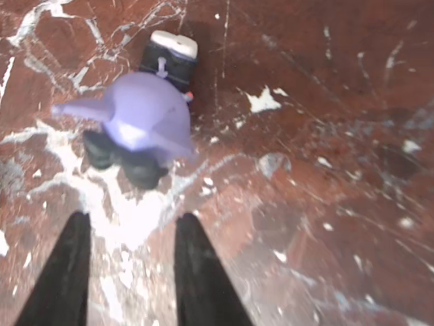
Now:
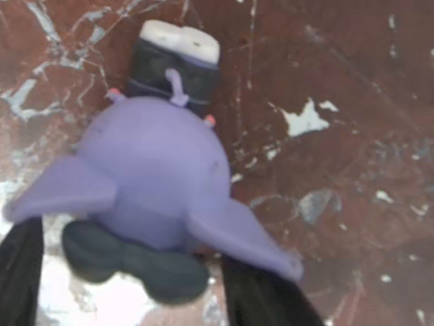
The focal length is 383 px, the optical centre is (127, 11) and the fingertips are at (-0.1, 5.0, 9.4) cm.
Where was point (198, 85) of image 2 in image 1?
[181, 70]
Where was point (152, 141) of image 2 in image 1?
[136, 91]
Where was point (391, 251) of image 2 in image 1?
[331, 205]
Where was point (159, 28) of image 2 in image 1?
[160, 34]
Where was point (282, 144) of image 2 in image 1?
[247, 117]
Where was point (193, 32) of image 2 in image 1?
[182, 38]
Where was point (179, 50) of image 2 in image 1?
[169, 47]
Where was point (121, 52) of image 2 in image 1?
[139, 50]
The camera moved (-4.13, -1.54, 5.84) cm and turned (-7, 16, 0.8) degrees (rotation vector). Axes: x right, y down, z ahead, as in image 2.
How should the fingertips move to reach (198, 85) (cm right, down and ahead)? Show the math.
Same point in image 1: (181, 70)
Lens distortion: small
With the camera's turn undone = (181, 70) rotated by (7, -16, -0.8) degrees = (74, 22)
Parallax in x = 74 − 198 = -124 px
Pixels from centre = 74 − 127 = -53 px
Depth = (focal length × move right − pixels from centre × move ahead) ÷ parallax = (383 × (-4.13) − (-53) × 5.84) ÷ (-124) = (-1581.79 − (-309.52)) ÷ (-124) = -1272.27 ÷ (-124) = 10.3 cm
Right of the camera ≈ 1.9 cm
Down from the camera ≈ 1.8 cm
From the fingertips = (right, down, depth) − fingertips = (1.9, 1.8, 10.3) − (-0.1, 5.0, 9.4) = (2.0, -3.2, 0.9) cm
Between the fingers? no
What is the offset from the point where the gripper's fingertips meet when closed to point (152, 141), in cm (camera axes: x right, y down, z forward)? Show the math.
Same point in image 1: (136, 91)
Lens distortion: small
With the camera's turn undone = (136, 91) rotated by (7, -16, -0.8) degrees = (28, 45)
Parallax in x = 28 − 152 = -124 px
Pixels from centre = 28 − 127 = -99 px
Depth = (focal length × move right − pixels from centre × move ahead) ÷ parallax = (383 × (-4.13) − (-99) × 5.84) ÷ (-124) = (-1581.79 − (-578.16)) ÷ (-124) = -1003.63 ÷ (-124) = 8.1 cm
Right of the camera = (x − centre x) × depth ÷ focal length = (152 − 127) × 8.1 ÷ 383 = 0.5 cm
Down from the camera = (y − centre y) × depth ÷ focal length = (141 − 11) × 8.1 ÷ 383 = 2.7 cm
From the fingertips = (right, down, depth) − fingertips = (0.5, 2.7, 8.1) − (-0.1, 5.0, 9.4) = (0.6, -2.3, -1.3) cm
Between the fingers? no
